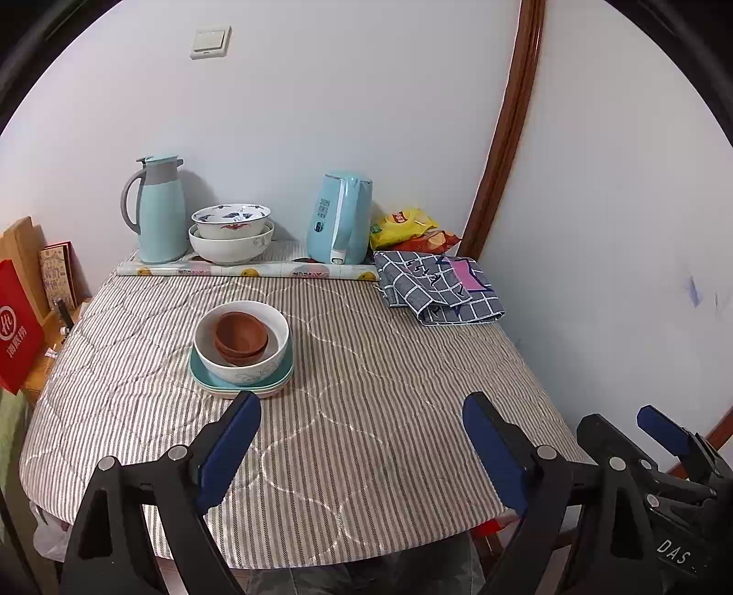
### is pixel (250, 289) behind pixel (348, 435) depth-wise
yep

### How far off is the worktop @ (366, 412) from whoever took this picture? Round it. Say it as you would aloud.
thirty-six centimetres

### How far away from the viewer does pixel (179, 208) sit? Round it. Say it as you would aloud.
forty-nine centimetres

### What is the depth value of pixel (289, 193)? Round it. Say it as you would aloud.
sixty-four centimetres

